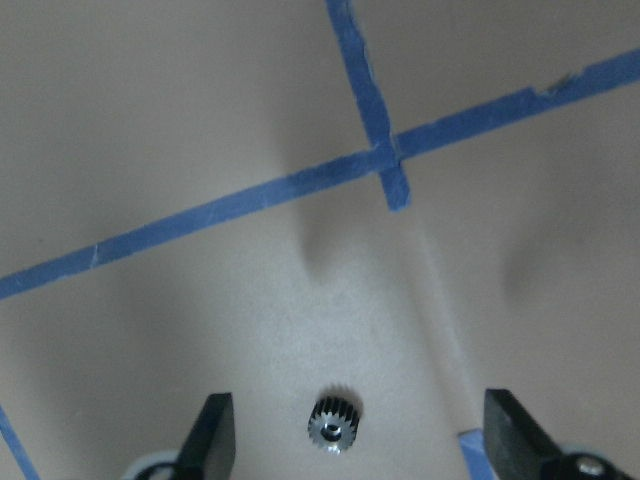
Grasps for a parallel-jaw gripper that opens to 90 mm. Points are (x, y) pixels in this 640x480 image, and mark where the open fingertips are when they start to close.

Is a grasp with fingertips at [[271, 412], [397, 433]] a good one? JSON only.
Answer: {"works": true}

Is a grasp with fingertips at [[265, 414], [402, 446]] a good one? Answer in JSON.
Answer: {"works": true}

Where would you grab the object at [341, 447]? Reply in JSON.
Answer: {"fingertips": [[287, 407], [381, 436]]}

